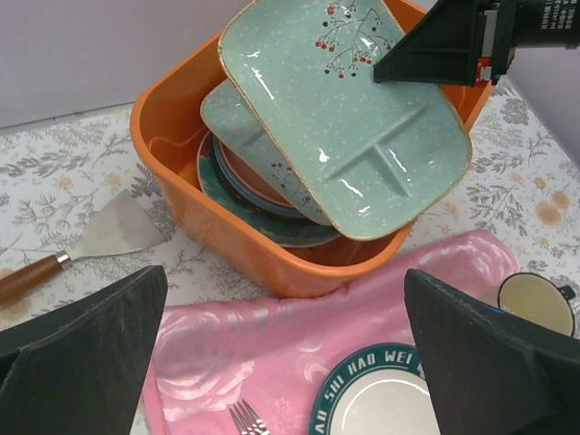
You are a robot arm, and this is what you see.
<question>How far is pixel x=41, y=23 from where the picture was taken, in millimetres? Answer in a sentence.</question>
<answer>Pixel x=41, y=23 has a depth from the camera of 462 millimetres.</answer>
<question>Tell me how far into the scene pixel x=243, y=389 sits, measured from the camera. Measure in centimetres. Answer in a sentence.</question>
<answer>Looking through the camera, pixel x=243, y=389 is about 42.9 centimetres away.</answer>
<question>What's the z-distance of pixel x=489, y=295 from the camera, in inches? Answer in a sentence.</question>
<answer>Pixel x=489, y=295 lies at roughly 17.9 inches from the camera.</answer>
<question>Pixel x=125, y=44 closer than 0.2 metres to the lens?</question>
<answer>no</answer>
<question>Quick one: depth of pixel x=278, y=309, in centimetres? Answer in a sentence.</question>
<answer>The depth of pixel x=278, y=309 is 42.7 centimetres.</answer>
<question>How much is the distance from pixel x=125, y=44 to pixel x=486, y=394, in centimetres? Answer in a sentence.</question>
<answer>Taking depth into account, pixel x=125, y=44 and pixel x=486, y=394 are 57.0 centimetres apart.</answer>
